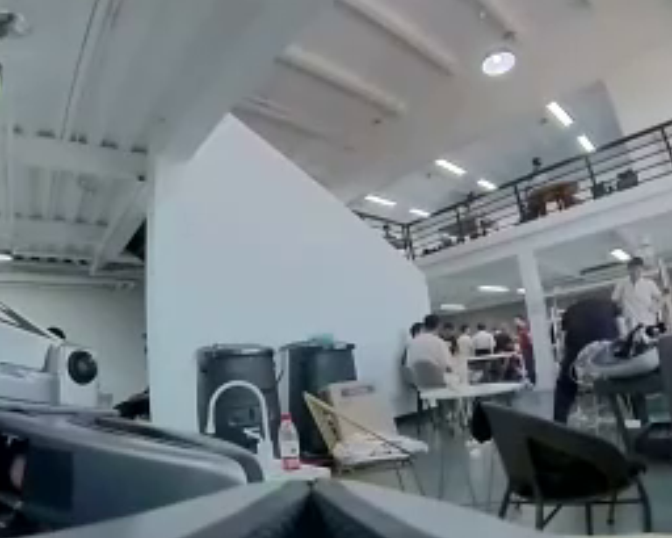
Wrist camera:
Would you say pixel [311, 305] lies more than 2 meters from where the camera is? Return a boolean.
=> true
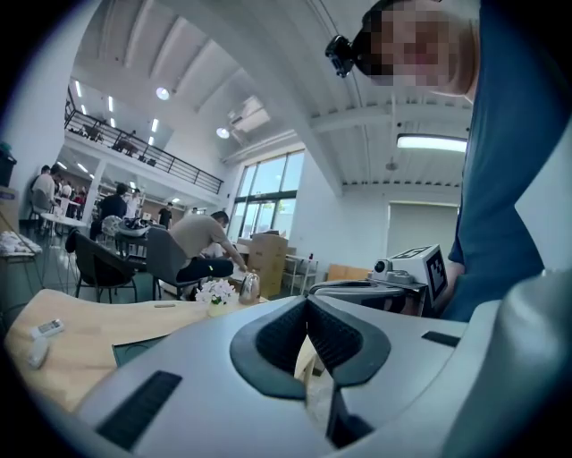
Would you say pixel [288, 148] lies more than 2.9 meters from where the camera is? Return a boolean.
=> true
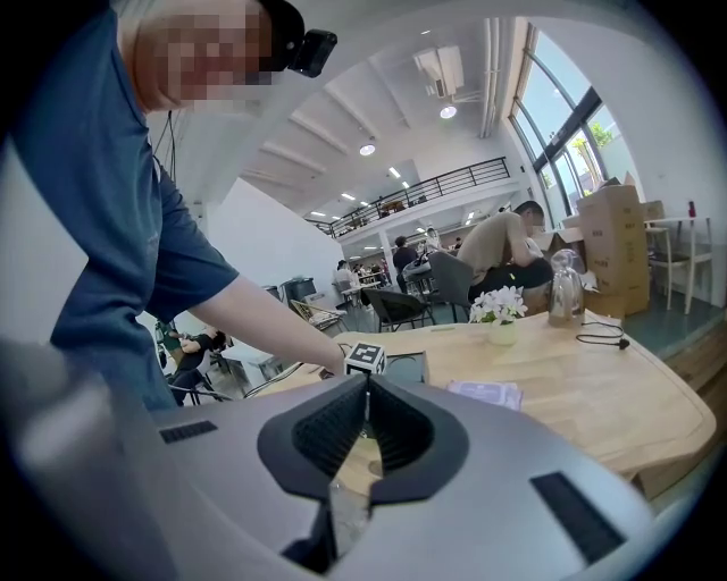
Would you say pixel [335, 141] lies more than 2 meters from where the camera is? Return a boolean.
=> true
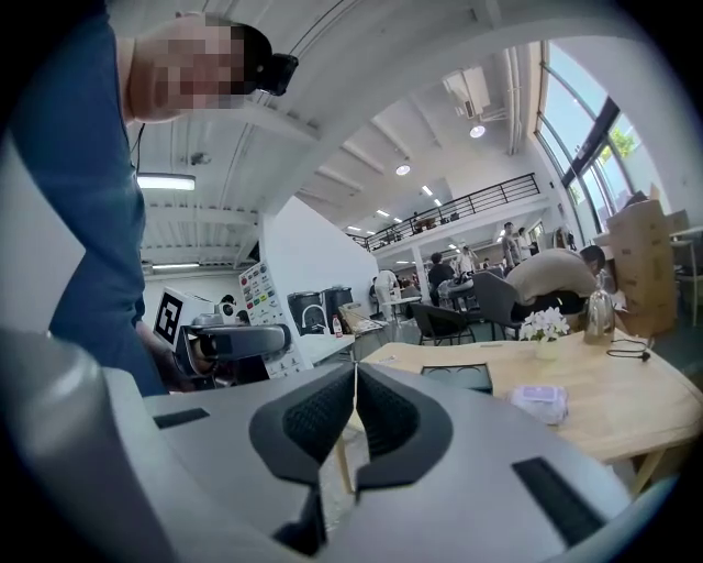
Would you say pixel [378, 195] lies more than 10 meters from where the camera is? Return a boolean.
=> false
